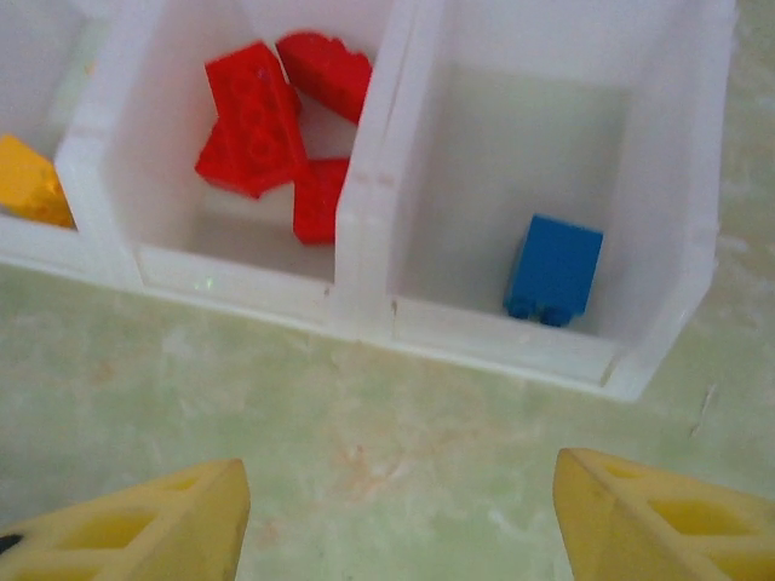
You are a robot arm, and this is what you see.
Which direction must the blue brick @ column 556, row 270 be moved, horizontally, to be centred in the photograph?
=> left
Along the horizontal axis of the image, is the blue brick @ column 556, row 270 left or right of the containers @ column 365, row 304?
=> right
